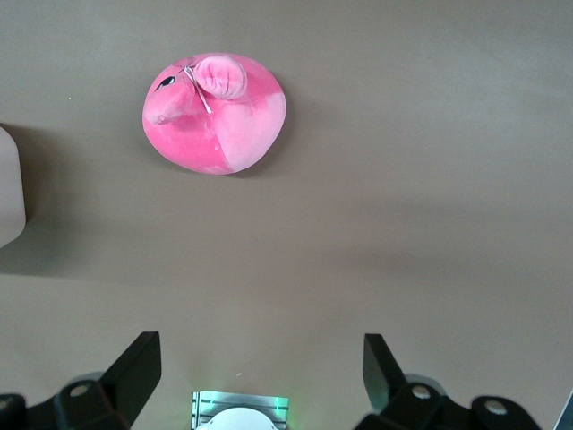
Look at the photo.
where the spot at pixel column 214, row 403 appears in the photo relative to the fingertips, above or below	below
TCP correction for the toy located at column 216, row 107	left by 68 mm, up by 155 mm
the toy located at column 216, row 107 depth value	388 mm
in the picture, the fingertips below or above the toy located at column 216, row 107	below
